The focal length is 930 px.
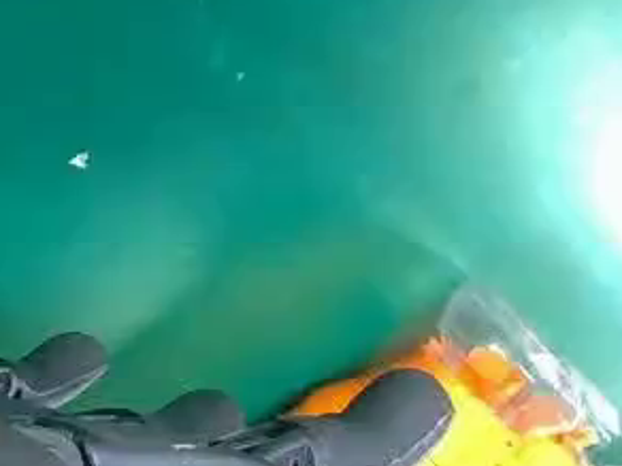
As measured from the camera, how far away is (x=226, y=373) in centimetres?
31.9

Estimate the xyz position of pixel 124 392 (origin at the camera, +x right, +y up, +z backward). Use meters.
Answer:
(-0.061, -0.051, -0.296)

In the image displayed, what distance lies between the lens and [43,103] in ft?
0.667

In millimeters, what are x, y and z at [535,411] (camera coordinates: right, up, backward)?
(81, -66, -354)

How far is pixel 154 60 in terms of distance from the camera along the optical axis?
0.212 metres

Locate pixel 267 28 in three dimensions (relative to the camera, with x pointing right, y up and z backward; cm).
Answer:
(-1.1, 5.0, -22.4)

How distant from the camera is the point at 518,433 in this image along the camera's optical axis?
36.1 cm

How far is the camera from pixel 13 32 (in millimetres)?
187

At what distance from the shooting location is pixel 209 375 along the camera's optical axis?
0.314m

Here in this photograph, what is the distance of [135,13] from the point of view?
0.656 feet

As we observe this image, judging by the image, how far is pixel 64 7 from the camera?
190mm

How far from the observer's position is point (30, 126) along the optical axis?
206mm
